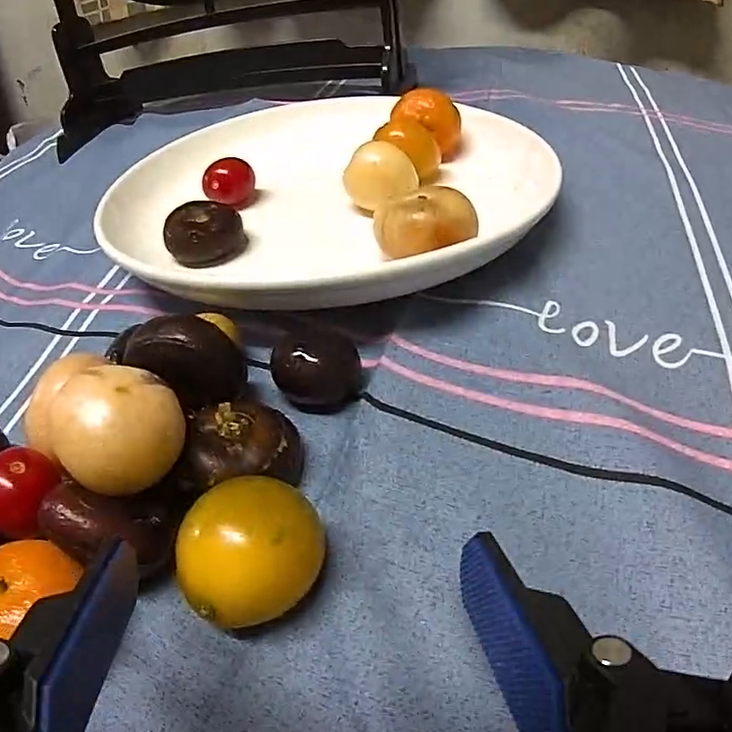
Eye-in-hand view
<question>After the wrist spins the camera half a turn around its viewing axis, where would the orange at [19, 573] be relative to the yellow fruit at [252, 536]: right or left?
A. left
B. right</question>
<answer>B.</answer>
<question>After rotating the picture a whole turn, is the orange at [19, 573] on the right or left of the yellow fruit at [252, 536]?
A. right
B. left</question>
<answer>B.</answer>
